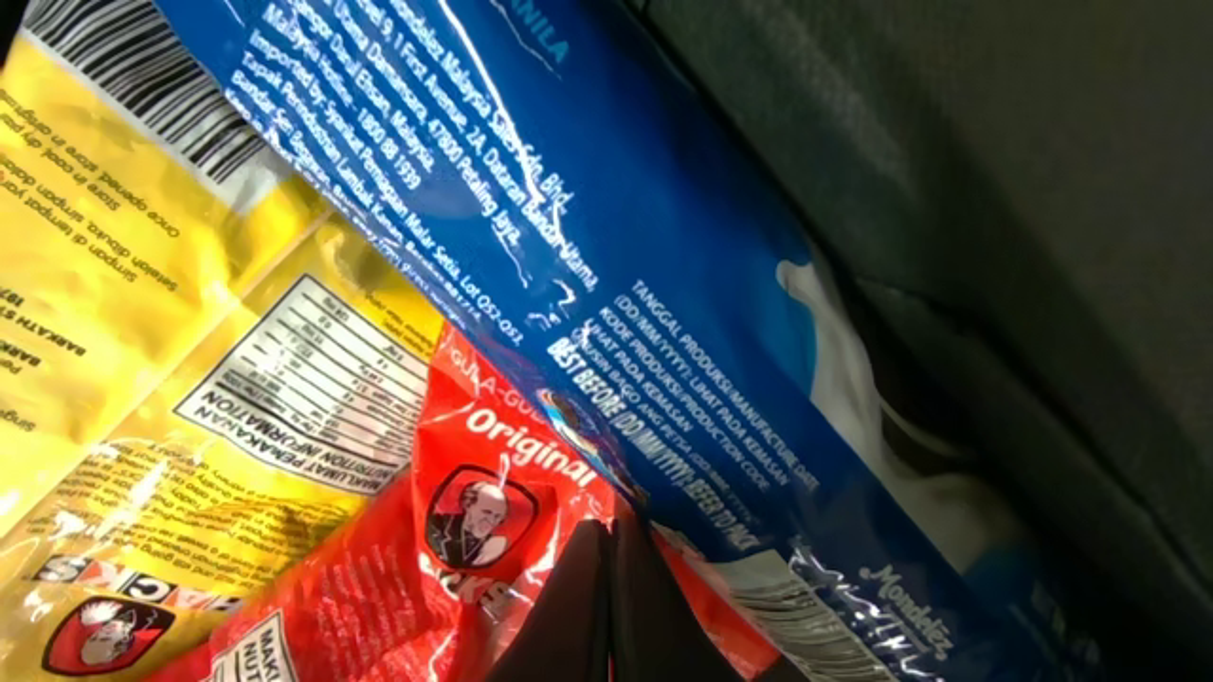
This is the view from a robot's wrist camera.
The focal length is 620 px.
**Question:** the white label seen at (x=309, y=396) broader than 8.6 cm
**Answer:** no

